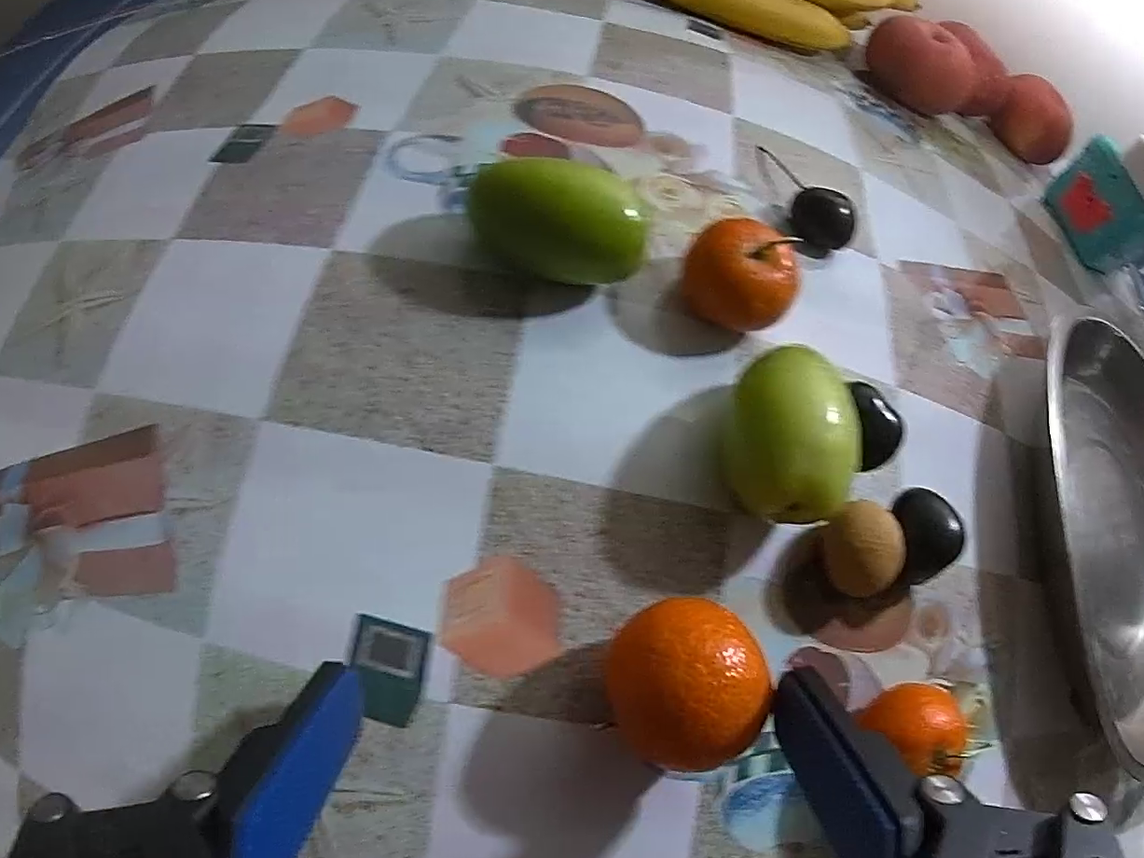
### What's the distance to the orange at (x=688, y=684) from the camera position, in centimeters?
10.7 cm, roughly.

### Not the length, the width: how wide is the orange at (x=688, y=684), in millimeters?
Around 35 mm, I'd say.

